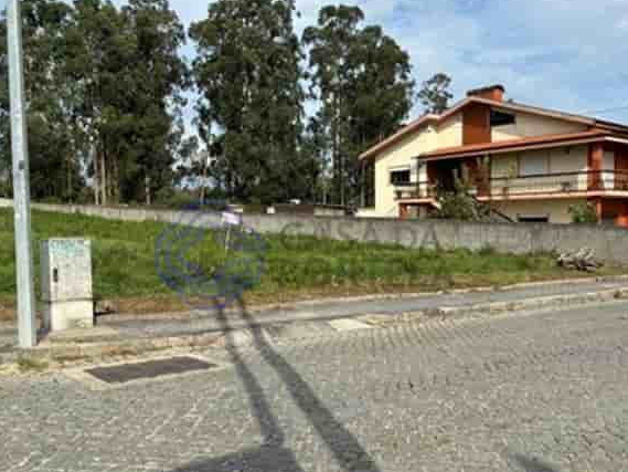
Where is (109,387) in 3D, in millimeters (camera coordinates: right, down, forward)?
(-2210, 1637, 6365)

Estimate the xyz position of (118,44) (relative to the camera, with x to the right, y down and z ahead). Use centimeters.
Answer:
(-1551, -1514, 4756)

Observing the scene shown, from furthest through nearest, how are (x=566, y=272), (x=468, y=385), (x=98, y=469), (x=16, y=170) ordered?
1. (x=566, y=272)
2. (x=16, y=170)
3. (x=468, y=385)
4. (x=98, y=469)

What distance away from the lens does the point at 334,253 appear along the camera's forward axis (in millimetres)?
20349

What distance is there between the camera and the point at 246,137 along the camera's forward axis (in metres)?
45.7

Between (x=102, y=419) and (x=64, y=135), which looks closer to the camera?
(x=102, y=419)

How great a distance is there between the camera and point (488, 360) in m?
7.59

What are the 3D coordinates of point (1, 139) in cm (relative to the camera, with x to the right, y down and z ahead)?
(-2961, -909, 5633)

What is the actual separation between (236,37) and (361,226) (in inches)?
1053

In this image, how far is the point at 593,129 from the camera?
2848cm

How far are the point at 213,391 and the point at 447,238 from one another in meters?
19.0

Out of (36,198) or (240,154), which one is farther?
(36,198)

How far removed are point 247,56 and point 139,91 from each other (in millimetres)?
10101

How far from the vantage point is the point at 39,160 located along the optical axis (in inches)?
1947

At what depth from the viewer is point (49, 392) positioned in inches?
241

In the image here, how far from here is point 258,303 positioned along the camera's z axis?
11.6 m

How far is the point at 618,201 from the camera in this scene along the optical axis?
30.3 metres

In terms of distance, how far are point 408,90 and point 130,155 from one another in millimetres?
24191

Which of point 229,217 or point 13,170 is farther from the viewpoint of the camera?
point 229,217

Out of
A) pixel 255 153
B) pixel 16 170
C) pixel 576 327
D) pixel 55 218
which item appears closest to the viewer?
pixel 16 170

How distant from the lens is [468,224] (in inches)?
916

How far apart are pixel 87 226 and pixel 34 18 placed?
32925 millimetres

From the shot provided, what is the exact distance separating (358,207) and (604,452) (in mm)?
48944
